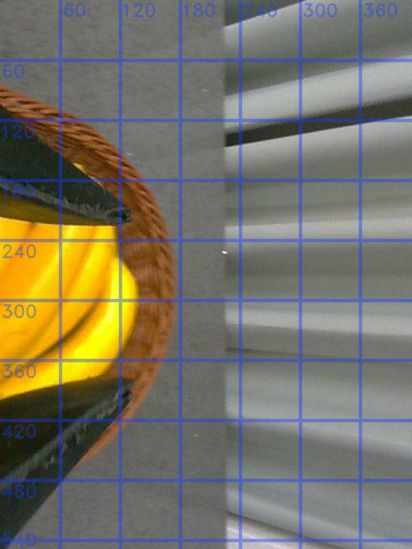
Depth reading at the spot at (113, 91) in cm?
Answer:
approx. 44.3 cm
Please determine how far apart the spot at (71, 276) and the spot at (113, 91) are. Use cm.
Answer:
approx. 21.9 cm
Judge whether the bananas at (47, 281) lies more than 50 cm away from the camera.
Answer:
no
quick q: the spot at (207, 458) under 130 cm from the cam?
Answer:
yes
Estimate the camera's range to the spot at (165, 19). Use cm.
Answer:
approx. 51.1 cm
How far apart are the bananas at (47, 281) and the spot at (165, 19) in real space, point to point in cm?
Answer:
approx. 36.8 cm
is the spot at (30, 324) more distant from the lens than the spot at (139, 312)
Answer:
no
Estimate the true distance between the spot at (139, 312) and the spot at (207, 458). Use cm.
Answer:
approx. 28.6 cm
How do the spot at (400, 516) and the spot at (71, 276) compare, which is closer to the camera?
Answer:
the spot at (71, 276)
